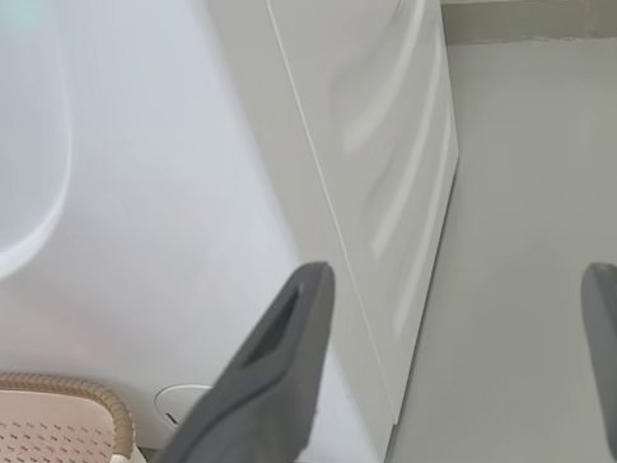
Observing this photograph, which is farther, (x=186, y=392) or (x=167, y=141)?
(x=186, y=392)

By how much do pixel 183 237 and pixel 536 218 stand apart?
1.424 ft

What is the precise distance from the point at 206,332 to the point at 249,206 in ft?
0.398

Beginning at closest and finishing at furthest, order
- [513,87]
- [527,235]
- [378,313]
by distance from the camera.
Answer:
1. [378,313]
2. [527,235]
3. [513,87]

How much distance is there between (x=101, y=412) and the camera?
0.478 metres

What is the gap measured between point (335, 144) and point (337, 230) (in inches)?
2.01

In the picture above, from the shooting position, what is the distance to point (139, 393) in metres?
0.487

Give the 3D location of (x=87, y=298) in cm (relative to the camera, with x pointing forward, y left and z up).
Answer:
(41.2, 13.0, -3.9)

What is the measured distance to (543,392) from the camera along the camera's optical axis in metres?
0.500

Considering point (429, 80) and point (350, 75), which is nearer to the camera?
point (350, 75)

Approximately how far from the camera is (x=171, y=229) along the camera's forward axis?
0.336 metres

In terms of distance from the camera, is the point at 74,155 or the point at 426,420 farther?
the point at 426,420

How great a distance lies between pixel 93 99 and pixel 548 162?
1.833 ft

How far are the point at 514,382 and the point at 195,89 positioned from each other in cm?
38.1

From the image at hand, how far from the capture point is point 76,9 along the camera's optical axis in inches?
10.15

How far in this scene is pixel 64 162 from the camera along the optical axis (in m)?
0.331

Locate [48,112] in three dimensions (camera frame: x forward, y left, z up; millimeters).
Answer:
(323, 122, 58)

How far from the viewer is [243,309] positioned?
0.371m

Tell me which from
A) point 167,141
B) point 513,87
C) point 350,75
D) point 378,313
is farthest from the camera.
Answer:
point 513,87

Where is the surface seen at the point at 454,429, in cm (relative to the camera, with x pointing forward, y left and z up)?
(50.3, -11.8, -15.9)

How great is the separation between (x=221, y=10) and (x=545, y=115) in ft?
2.067

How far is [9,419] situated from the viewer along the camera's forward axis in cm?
53.4

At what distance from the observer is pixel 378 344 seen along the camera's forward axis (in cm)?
45.2
